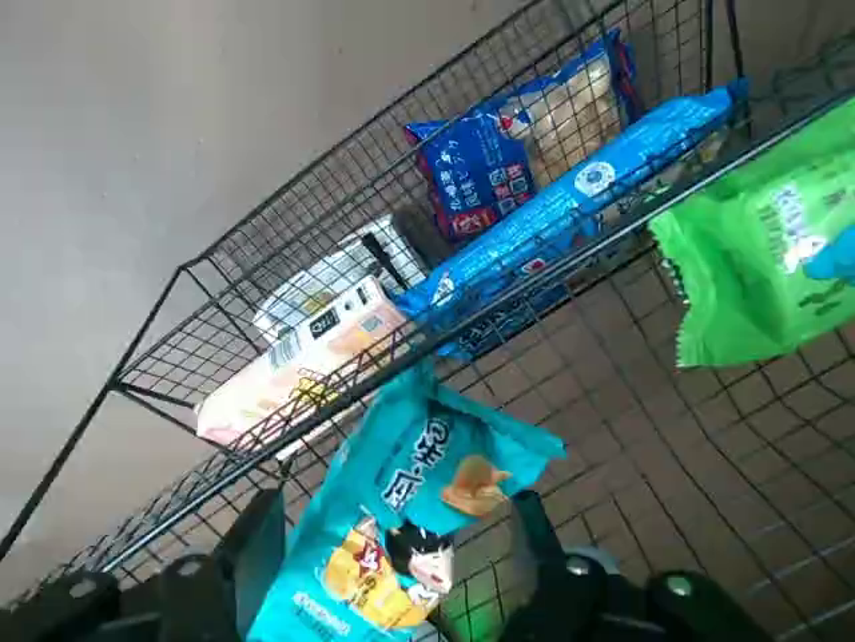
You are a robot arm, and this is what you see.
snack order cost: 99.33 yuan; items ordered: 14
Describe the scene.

A black gripper is at a teal snack bag decorated with a cartoon figure, in front of a black wire basket. The basket holds blue packages and a pale pink carton, and a bright green bag is at the right. A plain grey surface fills the upper left.

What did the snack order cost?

The snack order cost 99.33 yuan.

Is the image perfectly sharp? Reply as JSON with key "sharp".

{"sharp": false}

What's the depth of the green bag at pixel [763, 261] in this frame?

Around 12.3 cm.

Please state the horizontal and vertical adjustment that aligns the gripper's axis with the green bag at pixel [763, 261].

8.9 cm to the right, 7.3 cm up.

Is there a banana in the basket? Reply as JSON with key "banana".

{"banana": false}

